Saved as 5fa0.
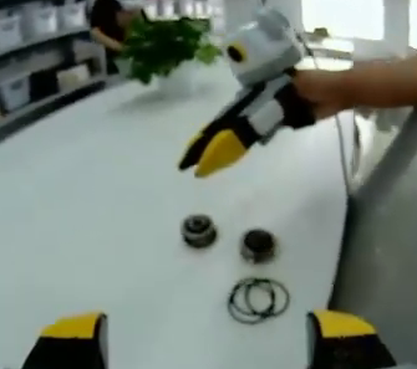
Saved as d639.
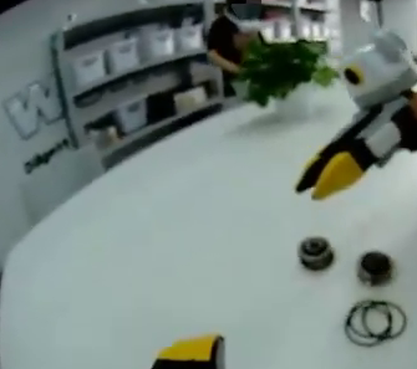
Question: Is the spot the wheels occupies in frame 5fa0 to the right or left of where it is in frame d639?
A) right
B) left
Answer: B) left

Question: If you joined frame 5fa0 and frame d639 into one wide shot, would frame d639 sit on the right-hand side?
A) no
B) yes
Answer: A) no

